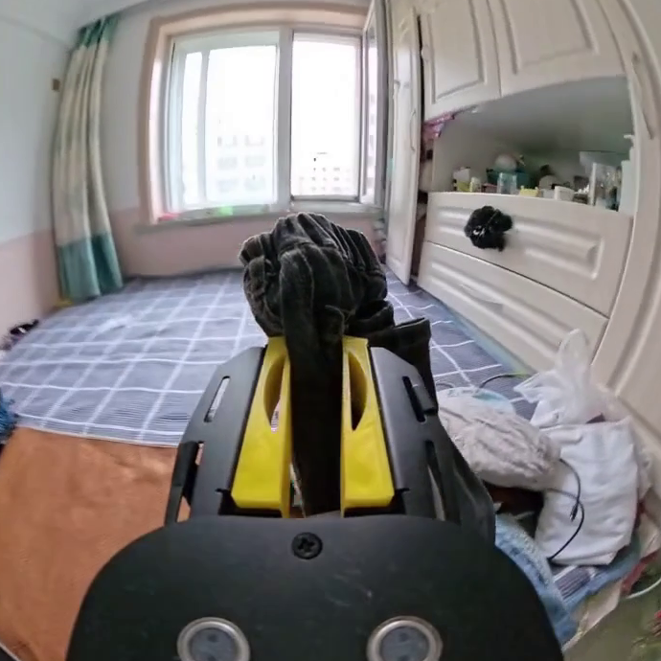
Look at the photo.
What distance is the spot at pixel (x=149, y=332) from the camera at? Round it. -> 108 cm
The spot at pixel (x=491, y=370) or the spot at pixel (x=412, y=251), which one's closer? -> The spot at pixel (x=491, y=370)
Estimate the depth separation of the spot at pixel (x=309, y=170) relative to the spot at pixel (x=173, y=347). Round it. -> 100 cm
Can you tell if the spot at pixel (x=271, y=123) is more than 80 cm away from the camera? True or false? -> True
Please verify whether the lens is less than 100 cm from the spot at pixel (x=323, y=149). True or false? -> False
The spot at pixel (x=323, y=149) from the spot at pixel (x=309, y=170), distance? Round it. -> 21 cm
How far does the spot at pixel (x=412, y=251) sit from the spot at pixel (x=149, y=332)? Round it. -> 141 cm
